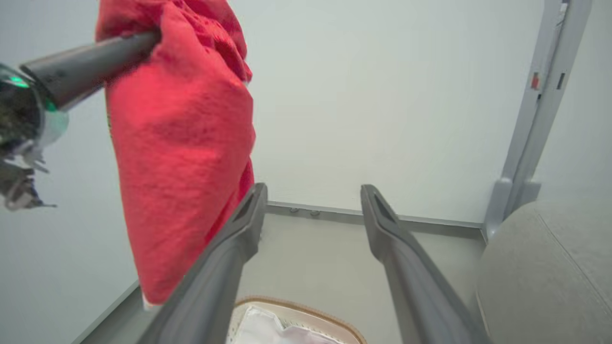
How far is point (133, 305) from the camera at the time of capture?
25.78 inches

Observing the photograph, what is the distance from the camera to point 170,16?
124mm

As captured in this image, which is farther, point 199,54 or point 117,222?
point 117,222

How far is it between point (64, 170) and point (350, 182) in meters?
0.71

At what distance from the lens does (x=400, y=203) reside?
0.73 m

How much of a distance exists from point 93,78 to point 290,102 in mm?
615

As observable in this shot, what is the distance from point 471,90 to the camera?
0.55 m

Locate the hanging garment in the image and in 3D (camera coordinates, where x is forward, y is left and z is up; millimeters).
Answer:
[181, 158], at (128, 68, 7)

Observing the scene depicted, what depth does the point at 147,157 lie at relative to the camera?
12.3 centimetres

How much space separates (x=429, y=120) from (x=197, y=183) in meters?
0.62

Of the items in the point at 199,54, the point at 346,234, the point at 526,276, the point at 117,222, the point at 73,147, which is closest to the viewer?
the point at 199,54

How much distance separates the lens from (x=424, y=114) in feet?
1.97

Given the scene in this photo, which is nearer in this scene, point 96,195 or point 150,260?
point 150,260

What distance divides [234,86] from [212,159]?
0.04 m

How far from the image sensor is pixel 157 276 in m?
0.13

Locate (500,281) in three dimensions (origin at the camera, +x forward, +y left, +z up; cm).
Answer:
(37.7, -32.0, -18.2)

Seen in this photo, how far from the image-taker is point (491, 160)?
0.60m

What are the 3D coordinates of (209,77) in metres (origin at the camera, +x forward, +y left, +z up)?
(0.125, 0.052, 0.050)
